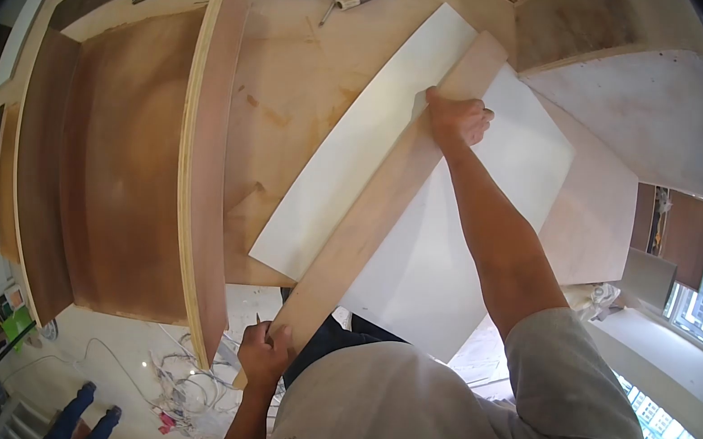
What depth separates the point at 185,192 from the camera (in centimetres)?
27.7

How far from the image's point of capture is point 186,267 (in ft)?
0.949

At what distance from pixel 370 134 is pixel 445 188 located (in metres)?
0.170

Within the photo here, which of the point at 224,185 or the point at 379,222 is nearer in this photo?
the point at 224,185

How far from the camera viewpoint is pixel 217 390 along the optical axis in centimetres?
125.8

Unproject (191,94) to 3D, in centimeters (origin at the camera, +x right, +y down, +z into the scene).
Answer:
(-18.3, -15.0, 25.8)

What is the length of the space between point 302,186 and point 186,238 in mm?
211

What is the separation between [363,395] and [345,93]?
17.77 inches

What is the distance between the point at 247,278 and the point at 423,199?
347 millimetres

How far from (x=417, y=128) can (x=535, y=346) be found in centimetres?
39.2

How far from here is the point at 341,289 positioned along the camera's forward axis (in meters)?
0.486

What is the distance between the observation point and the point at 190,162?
273 millimetres

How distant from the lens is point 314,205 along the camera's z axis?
0.455 m

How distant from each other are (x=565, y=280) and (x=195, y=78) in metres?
0.972

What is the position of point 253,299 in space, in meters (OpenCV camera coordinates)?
(-0.512, 0.407, 1.328)

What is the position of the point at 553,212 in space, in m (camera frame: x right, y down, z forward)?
(0.509, -0.029, 0.561)

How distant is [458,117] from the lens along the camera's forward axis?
40.4 centimetres

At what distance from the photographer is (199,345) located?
304mm

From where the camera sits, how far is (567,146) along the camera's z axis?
0.548 metres
